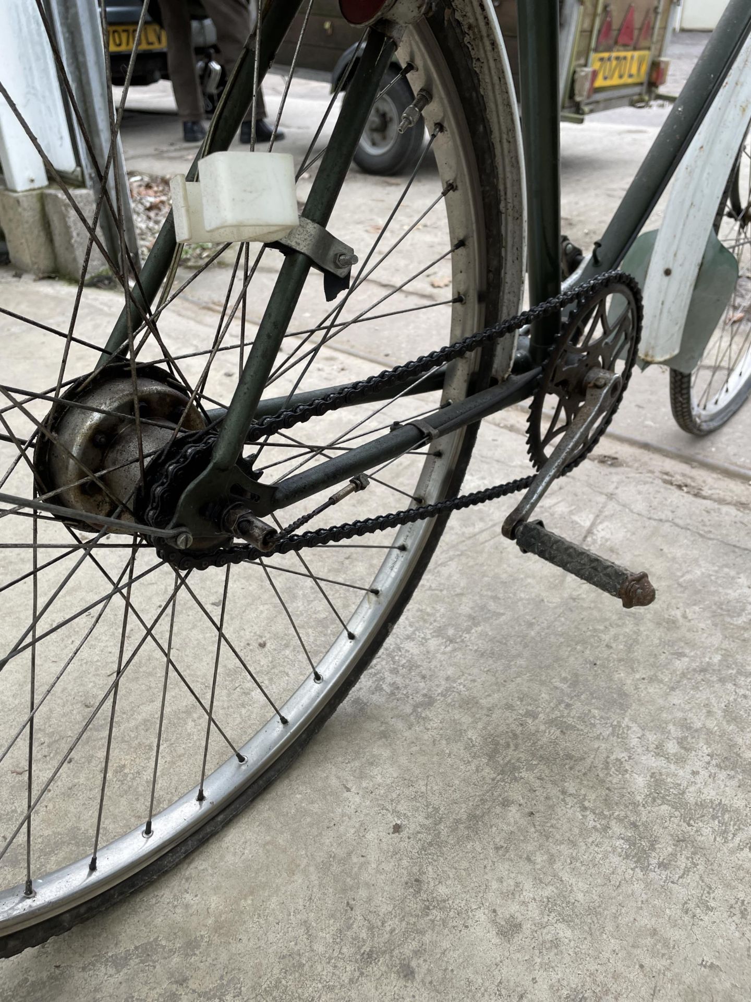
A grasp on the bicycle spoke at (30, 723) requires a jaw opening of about 2 millimeters.
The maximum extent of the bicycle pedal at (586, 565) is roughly 121 millimeters.
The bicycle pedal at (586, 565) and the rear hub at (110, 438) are 379 millimeters apart.
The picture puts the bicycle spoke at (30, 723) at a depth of 954 millimeters.
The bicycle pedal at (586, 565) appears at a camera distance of 1036 millimeters.
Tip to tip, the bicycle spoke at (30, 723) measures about 267 millimeters.
